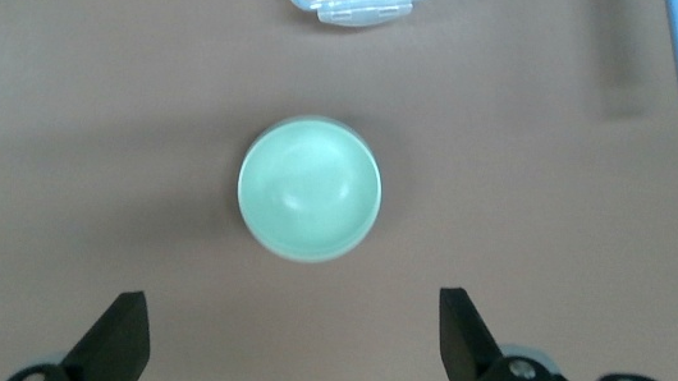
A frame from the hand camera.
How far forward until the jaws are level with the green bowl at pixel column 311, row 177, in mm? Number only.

334

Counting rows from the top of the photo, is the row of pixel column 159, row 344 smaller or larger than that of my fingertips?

larger

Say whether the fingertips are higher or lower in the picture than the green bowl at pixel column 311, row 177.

lower

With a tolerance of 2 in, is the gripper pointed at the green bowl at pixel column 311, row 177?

yes

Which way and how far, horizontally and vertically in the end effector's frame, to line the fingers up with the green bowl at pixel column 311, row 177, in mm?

left 1 and down 38

